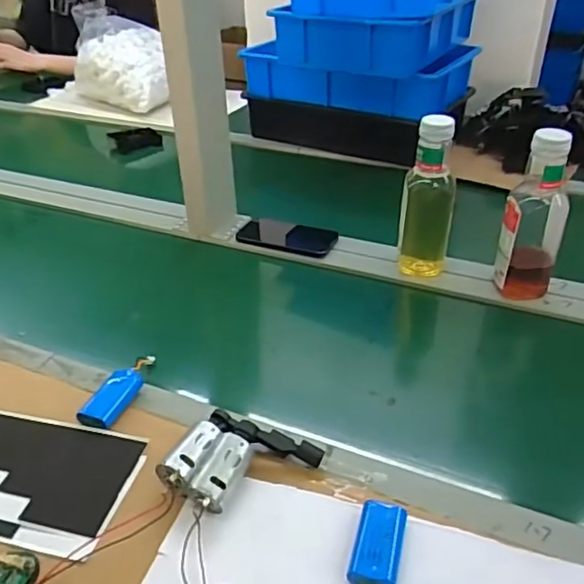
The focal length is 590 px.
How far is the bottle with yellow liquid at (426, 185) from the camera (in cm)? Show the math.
Endpoints: (439, 114), (417, 277)
True size ≈ 20.9 cm
Size in pixels = sqrt((439 - 417)^2 + (277 - 114)^2) = 164 px
Distance = focal length * true size / size in pixels = 590 * 20.9 / 164 = 75.2 cm
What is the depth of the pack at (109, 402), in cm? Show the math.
Endpoints: (137, 370), (88, 426)
True size ≈ 7.5 cm
Size in pixels = sqrt((137 - 88)^2 + (426 - 370)^2) = 74 px
Distance = focal length * true size / size in pixels = 590 * 7.5 / 74 = 59.8 cm
